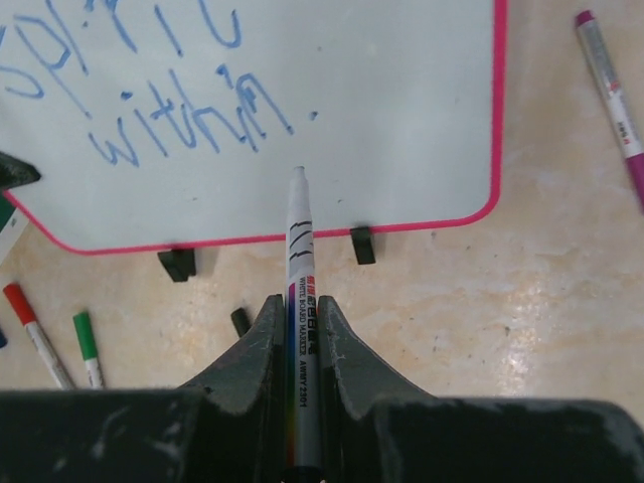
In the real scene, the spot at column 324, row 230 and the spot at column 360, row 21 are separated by 13.9 cm, point to point.
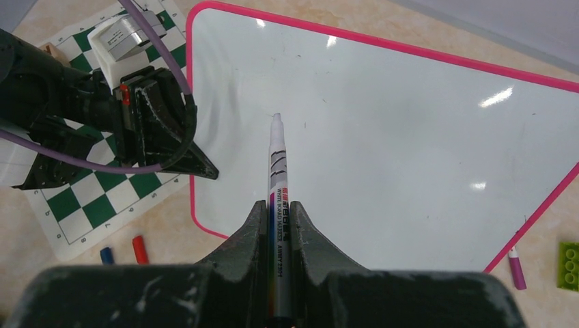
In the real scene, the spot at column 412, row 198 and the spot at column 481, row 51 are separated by 34.7 cm, point to point.
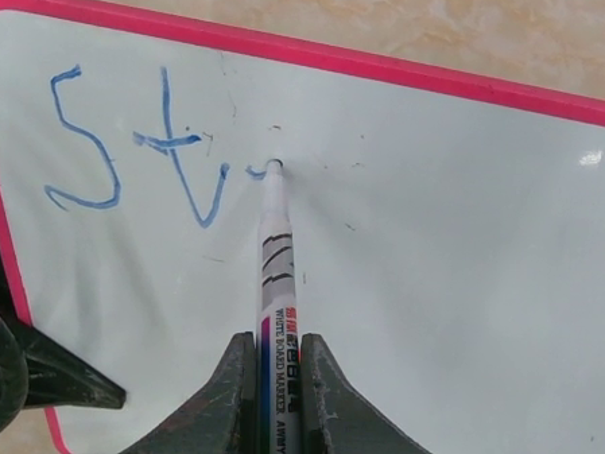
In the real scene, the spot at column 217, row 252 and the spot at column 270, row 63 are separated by 7.8 cm, point to point.
